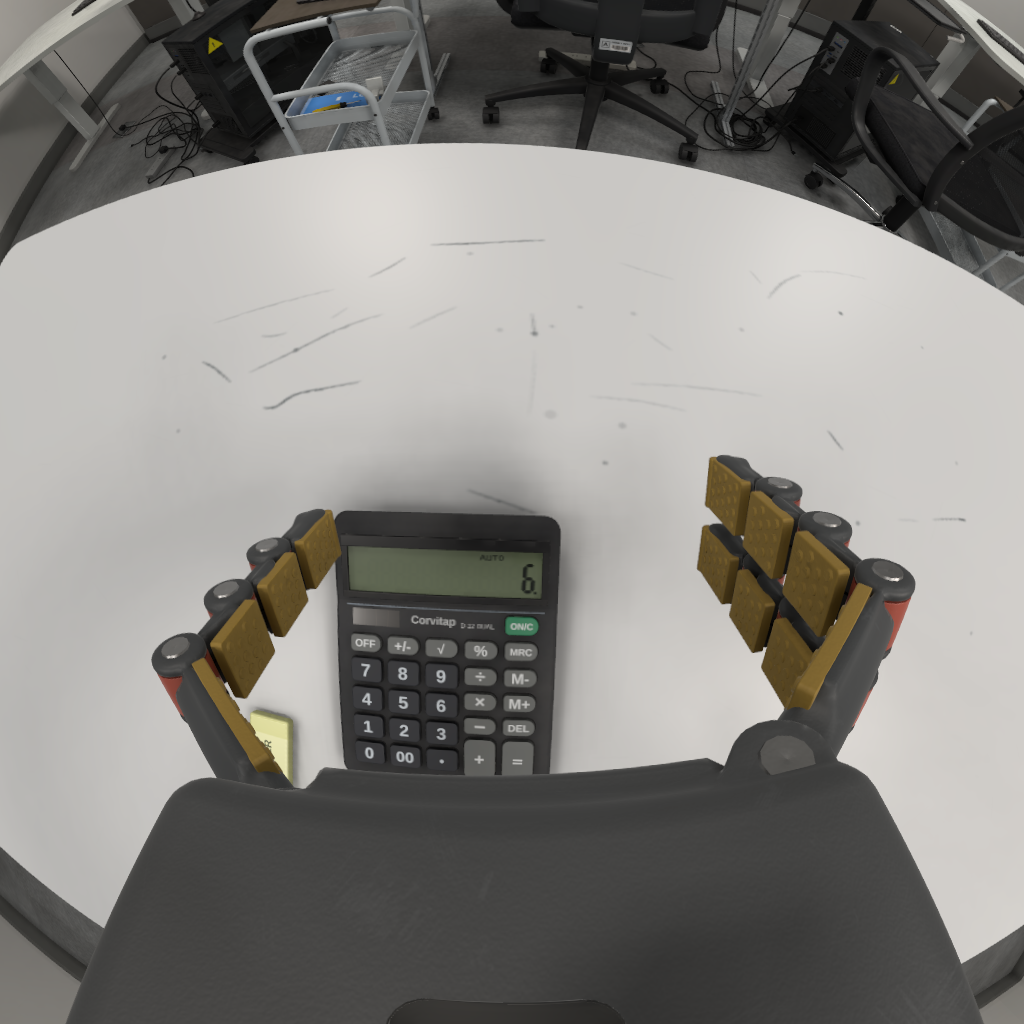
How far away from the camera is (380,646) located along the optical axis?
0.243 metres

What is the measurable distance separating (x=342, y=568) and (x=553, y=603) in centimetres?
11.1

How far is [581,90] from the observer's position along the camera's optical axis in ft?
3.367

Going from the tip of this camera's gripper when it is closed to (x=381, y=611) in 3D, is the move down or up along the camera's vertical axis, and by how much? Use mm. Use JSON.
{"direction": "down", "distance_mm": 49}

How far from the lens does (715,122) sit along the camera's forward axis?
3.736 ft

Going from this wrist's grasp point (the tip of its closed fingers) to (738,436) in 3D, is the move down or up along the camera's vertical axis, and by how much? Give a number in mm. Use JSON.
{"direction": "up", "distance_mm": 49}

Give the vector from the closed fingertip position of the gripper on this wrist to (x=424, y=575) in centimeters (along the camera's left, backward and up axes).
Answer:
(4.7, -7.5, -2.9)

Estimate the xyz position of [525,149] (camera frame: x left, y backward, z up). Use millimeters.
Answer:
(-10, -301, 278)

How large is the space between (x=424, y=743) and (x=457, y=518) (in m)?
0.125

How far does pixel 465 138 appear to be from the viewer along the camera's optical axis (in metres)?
1.146

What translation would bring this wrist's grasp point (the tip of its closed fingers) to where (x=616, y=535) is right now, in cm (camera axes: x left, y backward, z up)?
(-5.6, -9.8, -0.9)

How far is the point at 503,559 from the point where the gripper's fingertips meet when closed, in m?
0.075

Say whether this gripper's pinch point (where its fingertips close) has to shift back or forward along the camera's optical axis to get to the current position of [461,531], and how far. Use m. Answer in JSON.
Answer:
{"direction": "forward", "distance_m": 0.071}

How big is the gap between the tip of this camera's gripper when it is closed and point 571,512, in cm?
10.4

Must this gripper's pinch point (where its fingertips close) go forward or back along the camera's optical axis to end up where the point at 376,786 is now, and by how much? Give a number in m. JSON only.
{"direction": "back", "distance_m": 0.117}

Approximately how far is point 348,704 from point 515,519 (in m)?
0.138

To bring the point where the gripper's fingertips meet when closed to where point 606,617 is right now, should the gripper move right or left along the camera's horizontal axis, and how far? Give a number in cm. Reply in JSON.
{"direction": "right", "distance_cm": 5.0}

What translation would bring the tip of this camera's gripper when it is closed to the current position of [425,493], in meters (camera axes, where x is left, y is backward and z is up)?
(0.051, -0.103, 0.014)

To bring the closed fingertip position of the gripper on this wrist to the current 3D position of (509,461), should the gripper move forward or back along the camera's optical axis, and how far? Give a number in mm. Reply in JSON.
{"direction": "forward", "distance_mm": 104}

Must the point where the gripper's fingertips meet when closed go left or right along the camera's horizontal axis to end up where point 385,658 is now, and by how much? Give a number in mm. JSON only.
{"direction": "left", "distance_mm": 70}
